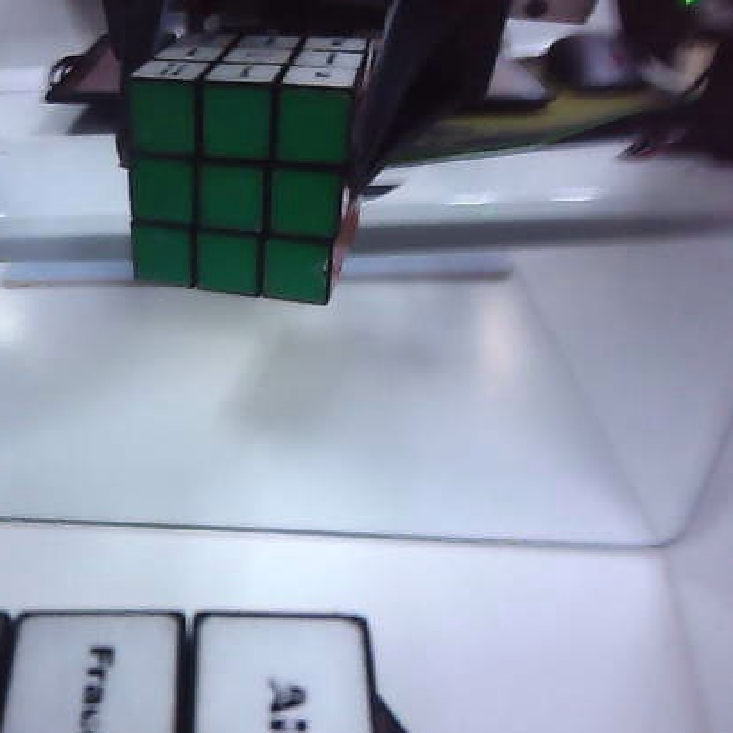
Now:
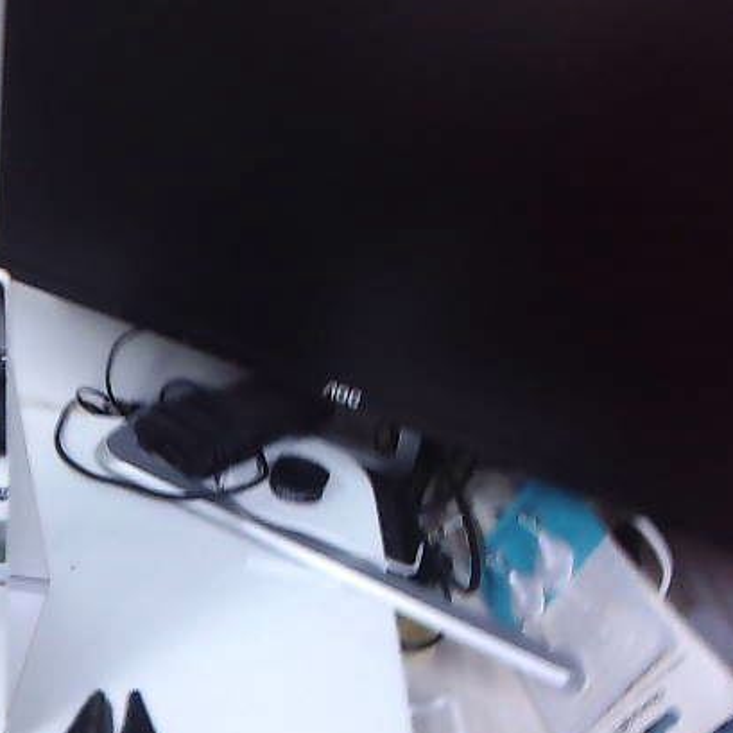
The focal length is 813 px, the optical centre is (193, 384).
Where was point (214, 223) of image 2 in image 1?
out of view
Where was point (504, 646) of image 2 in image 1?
out of view
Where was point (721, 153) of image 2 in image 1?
out of view
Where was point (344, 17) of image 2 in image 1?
out of view
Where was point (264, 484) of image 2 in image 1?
out of view
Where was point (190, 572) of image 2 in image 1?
out of view
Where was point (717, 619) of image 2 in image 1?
out of view
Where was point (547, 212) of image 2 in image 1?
out of view
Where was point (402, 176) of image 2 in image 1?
out of view
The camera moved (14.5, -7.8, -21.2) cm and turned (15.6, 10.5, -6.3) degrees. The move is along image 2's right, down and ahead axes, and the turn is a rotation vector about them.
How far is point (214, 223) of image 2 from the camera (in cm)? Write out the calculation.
Same point in image 1: out of view, so can't triangulate
Estimated depth ≈ 48.4 cm
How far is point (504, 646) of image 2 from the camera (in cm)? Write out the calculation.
Same point in image 1: out of view, so can't triangulate
Estimated depth ≈ 45.1 cm
